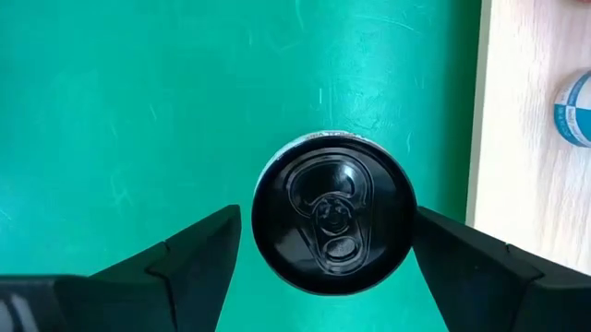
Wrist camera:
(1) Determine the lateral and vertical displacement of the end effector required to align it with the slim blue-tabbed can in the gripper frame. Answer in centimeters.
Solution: Right by 16.3cm; up by 3.1cm
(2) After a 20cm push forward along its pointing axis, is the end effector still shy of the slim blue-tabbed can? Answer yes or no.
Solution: No
